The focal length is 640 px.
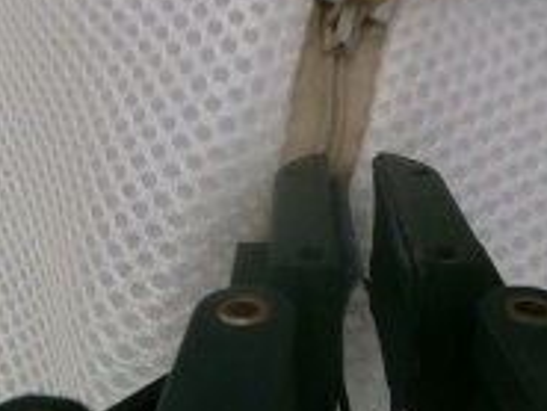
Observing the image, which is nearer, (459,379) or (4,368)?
(459,379)

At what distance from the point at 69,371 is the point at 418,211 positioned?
81 millimetres

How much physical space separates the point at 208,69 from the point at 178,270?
0.041 m

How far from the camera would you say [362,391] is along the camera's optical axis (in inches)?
4.01

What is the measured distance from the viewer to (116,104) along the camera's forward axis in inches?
5.39

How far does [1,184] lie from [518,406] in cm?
13.6

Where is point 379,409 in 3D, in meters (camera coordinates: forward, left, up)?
(0.101, -0.017, -0.032)

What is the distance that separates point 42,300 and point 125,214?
0.034 metres

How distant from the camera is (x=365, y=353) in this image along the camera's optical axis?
10.3 cm

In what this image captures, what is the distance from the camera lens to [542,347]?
6.3cm

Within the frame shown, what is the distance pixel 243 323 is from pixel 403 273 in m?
0.023

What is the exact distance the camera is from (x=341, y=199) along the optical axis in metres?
0.104

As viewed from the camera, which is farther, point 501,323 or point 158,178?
point 158,178

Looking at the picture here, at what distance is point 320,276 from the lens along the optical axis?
0.249 ft

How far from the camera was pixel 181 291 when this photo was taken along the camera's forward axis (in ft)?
0.385

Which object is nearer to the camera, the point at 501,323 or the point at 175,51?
the point at 501,323

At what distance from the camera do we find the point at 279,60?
0.411 feet

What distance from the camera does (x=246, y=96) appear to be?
0.413 ft

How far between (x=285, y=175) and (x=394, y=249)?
2.2 centimetres

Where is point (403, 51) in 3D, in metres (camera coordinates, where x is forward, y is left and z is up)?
(0.127, -0.026, 0.031)

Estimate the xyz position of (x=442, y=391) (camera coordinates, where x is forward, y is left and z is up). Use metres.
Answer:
(0.077, -0.020, -0.022)
